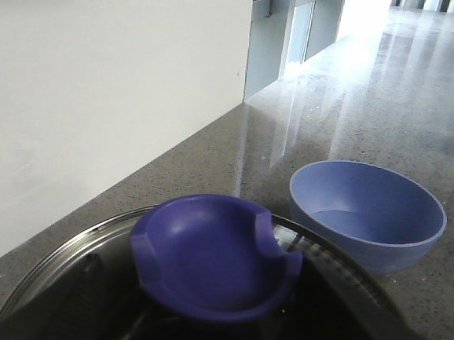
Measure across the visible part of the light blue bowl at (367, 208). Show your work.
Actual size ≈ 15.2 cm
Edges: (303, 167), (428, 250)
Size in the image = √((428 - 303)² + (250 - 167)²) = 150 px
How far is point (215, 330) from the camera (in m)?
0.13
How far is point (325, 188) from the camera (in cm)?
45.6
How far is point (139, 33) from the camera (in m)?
0.46
